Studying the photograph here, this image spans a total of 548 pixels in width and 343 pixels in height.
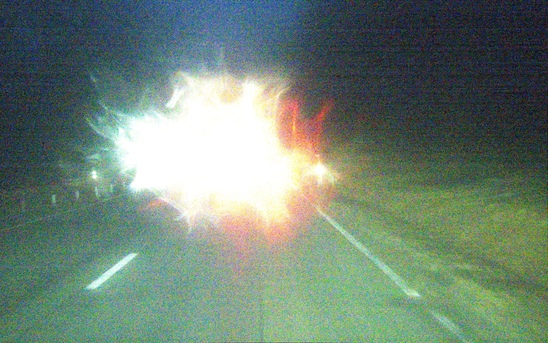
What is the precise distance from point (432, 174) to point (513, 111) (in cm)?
945

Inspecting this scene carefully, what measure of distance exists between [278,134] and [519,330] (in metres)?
26.9

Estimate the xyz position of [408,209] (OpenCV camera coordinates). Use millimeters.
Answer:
(3183, 946, 22796)

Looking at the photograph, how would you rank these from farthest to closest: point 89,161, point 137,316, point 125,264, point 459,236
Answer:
point 89,161 → point 459,236 → point 125,264 → point 137,316

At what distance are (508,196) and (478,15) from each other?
27.9 ft

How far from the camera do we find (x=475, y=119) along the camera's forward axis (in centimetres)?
3394

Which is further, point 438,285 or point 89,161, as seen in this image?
point 89,161

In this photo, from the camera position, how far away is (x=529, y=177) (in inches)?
934

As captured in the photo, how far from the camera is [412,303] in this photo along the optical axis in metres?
10.5

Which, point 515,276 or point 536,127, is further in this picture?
point 536,127

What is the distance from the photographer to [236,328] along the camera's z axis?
343 inches

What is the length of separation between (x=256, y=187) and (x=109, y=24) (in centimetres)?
2953

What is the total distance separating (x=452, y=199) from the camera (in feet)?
68.9

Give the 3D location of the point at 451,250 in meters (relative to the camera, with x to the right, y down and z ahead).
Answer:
(2.70, 1.23, 14.74)

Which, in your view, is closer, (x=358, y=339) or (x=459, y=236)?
(x=358, y=339)

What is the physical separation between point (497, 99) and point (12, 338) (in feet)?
76.4

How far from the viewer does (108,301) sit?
415 inches

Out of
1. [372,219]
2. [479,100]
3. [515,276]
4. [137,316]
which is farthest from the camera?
[479,100]

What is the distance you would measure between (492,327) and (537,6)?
17.2 meters

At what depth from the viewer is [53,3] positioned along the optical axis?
41859 millimetres

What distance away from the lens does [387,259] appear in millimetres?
14478

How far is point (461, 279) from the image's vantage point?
1063cm

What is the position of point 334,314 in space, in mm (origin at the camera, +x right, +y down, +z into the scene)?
(598, 1398, 9395)
